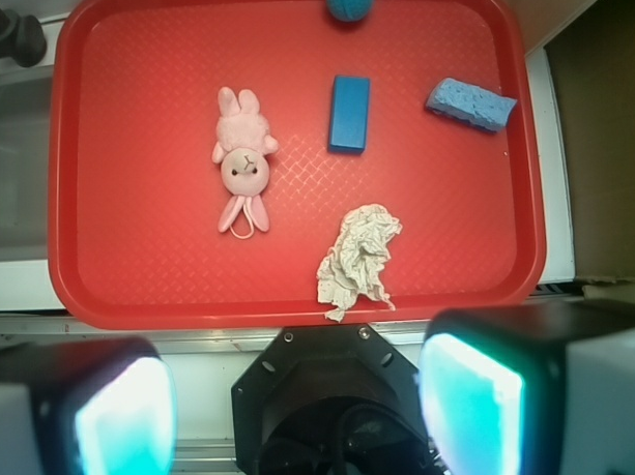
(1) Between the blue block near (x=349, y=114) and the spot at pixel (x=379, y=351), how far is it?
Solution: Roughly 189 mm.
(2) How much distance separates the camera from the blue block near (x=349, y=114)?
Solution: The depth is 275 mm.
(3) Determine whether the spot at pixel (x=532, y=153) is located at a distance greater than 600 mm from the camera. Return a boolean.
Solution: False
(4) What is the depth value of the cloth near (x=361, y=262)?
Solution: Around 255 mm.
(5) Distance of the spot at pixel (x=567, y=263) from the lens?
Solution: That's 304 mm.
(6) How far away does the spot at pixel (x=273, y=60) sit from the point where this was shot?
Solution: Roughly 289 mm.
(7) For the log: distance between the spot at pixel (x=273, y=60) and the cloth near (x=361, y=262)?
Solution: Roughly 188 mm.
